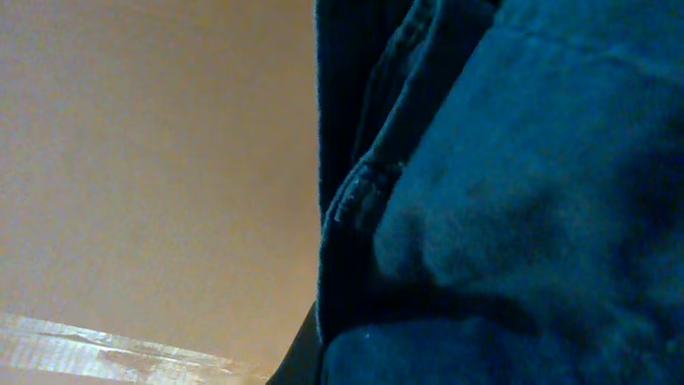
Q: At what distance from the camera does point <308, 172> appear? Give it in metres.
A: 0.39 m, roughly.
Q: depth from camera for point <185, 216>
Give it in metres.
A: Close to 0.35 m.
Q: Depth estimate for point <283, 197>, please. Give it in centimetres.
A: 39 cm, roughly.
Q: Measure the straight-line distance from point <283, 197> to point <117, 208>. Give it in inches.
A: About 6 in apart.
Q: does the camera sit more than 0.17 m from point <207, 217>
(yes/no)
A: Yes.
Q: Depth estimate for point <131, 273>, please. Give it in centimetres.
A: 34 cm, roughly.
